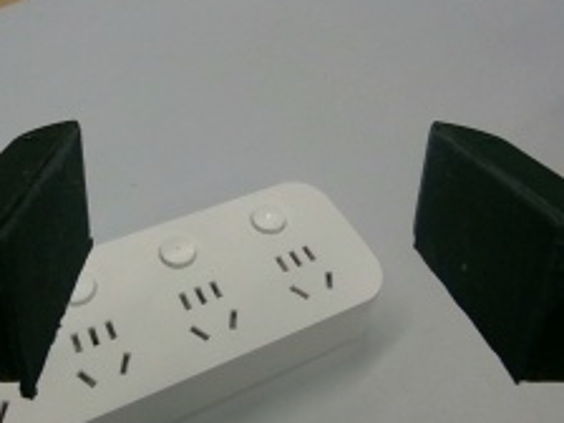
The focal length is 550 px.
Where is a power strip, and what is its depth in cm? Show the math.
Position in the image: (230, 290)
Edges: (122, 240), (196, 408)
Size in the image = √((196 − 122)² + (408 − 240)²) = 184 px
Real size ≈ 7.1 cm
Distance = focal length × real size / size in the image = 550 × 7.1 / 184 = 21.2 cm
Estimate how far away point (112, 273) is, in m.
0.214
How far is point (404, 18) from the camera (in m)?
0.422
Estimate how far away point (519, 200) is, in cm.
8.1
